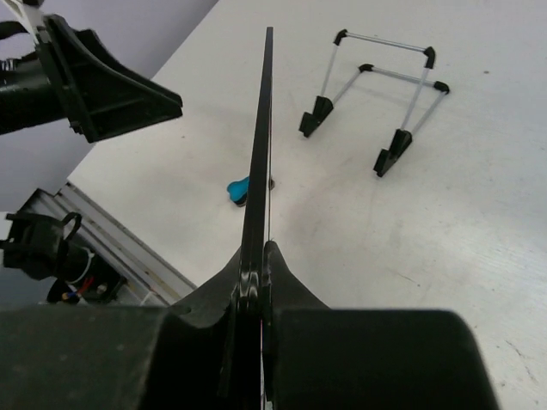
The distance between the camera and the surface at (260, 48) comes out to 73 cm.
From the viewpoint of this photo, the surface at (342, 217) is 46 cm away.
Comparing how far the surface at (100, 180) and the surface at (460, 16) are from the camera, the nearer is the surface at (460, 16).
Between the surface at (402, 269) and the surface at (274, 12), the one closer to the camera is the surface at (402, 269).
